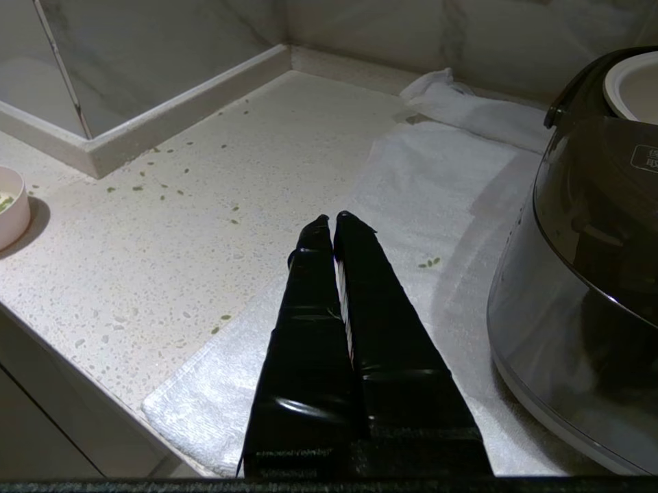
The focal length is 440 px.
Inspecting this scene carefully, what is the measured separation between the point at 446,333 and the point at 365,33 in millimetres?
527

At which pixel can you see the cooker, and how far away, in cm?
(616, 274), 19.1 cm

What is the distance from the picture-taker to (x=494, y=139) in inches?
22.49

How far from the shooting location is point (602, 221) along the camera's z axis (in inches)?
7.64

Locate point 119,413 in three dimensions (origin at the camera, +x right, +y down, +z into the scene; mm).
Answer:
(-171, 136, 343)

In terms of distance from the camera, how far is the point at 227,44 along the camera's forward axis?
0.660m

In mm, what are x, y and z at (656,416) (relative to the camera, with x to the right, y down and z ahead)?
(151, 79, 212)

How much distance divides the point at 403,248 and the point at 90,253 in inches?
12.67

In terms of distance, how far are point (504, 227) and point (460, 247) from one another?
0.057 m

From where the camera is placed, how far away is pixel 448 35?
63.6 cm

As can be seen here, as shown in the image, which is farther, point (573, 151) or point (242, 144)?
point (242, 144)

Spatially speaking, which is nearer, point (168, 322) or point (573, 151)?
point (573, 151)

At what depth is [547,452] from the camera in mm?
297

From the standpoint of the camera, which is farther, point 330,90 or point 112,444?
point 112,444

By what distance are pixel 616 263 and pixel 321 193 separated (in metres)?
0.359

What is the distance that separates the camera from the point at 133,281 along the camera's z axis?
0.414 metres

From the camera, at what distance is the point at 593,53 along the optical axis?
55.8 centimetres

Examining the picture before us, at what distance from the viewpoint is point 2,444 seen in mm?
605

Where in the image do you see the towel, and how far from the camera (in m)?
(445,178), 0.528 m
